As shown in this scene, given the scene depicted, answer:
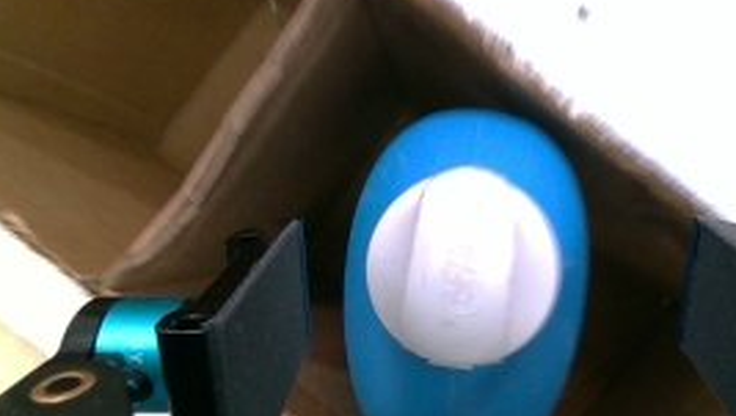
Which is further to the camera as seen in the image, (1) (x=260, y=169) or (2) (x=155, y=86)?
(2) (x=155, y=86)

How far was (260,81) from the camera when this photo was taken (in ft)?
0.457

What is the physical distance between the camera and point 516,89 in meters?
0.127

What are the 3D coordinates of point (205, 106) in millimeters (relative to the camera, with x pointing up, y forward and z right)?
(50, 311, -79)

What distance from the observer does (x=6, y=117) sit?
0.663 ft

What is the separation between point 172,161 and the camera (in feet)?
1.013

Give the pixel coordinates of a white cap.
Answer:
(458, 268)

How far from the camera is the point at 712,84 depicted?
0.889ft

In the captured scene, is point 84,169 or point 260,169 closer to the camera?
point 260,169

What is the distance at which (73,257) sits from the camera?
0.471 feet

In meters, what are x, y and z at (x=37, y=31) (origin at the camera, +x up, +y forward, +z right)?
(0.058, 0.215, -0.108)

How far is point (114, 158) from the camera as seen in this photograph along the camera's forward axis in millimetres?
245

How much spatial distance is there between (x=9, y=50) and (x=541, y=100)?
0.179 meters

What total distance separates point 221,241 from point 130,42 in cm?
12.4

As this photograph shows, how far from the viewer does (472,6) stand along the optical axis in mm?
295

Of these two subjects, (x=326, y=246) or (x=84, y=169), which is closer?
(x=84, y=169)

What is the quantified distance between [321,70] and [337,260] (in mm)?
134

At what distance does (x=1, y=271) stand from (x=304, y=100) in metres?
0.247
